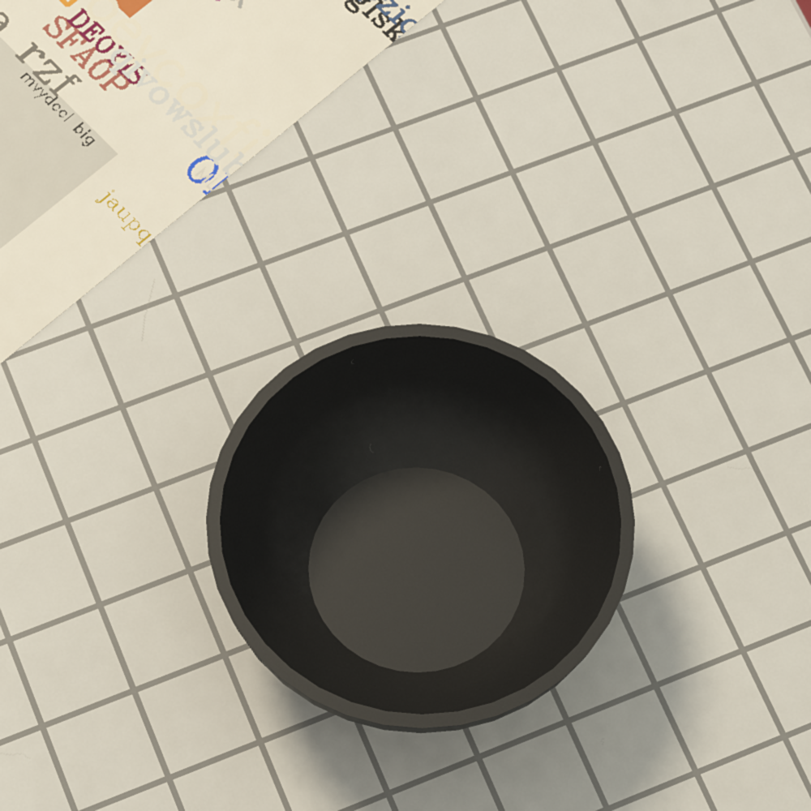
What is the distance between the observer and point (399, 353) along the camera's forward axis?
64.6cm

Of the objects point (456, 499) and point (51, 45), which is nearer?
point (456, 499)

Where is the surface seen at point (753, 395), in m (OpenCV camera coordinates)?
(0.082, -0.002, 0.676)

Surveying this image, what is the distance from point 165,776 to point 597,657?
0.101 meters

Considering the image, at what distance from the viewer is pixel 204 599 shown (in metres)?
0.654

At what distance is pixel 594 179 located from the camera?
697 millimetres

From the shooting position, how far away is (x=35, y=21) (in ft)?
2.327

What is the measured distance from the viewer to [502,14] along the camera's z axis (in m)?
0.714

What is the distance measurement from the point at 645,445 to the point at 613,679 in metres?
0.058

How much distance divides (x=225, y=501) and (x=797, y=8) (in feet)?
0.669

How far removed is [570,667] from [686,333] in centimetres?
10.6

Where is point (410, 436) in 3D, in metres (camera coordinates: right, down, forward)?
(0.001, 0.007, 0.661)

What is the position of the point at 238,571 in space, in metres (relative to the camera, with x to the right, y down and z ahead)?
(-0.037, 0.037, 0.633)

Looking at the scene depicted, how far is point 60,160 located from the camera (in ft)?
2.280

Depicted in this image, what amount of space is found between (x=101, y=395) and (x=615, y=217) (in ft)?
0.432

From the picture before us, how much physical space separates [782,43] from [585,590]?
16.1cm

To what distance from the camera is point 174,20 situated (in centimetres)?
71.0

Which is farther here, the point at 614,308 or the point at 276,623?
the point at 614,308

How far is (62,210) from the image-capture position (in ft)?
2.264

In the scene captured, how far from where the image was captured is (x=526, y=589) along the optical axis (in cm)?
65.2
